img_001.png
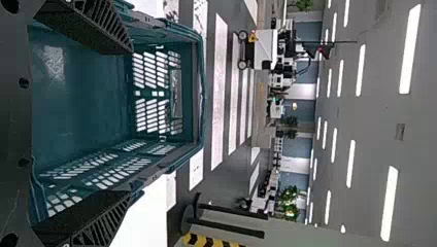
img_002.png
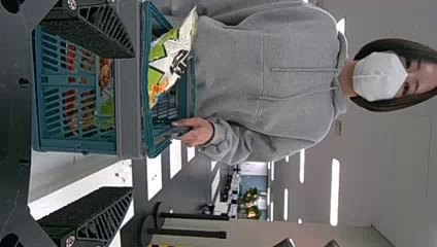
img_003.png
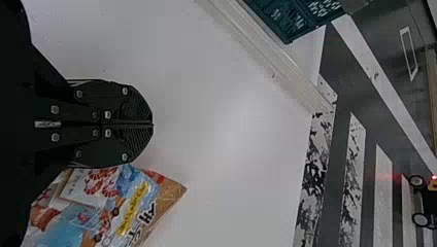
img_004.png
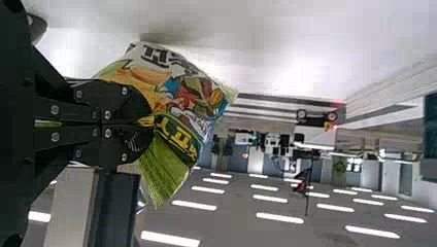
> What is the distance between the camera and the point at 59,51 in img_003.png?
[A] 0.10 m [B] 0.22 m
B
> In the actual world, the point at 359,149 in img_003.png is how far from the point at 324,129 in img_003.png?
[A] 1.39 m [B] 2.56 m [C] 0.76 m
C
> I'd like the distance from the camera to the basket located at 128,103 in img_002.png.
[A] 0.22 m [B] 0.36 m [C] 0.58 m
B
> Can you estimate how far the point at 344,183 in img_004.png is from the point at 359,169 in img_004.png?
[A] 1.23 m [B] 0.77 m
A
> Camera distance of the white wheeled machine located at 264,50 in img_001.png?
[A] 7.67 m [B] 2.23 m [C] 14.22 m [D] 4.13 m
D
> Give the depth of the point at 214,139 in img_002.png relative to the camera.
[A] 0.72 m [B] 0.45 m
A
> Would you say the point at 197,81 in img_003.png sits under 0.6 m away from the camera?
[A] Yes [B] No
A
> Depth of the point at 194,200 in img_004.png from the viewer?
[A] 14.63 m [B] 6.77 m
B
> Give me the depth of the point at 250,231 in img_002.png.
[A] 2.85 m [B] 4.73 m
A
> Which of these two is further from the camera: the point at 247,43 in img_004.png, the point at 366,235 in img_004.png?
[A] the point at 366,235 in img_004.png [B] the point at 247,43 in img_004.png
A
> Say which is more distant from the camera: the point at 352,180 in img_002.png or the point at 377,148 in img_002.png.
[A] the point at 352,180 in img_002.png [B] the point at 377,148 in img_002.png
A
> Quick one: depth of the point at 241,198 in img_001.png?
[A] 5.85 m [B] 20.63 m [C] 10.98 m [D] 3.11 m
A
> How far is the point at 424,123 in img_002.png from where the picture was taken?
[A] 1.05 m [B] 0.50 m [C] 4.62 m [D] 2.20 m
D
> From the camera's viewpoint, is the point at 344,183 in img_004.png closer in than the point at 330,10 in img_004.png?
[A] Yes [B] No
B
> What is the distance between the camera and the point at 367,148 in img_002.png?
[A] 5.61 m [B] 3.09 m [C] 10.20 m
B
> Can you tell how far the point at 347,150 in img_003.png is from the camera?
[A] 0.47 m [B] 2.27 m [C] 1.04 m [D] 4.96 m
B
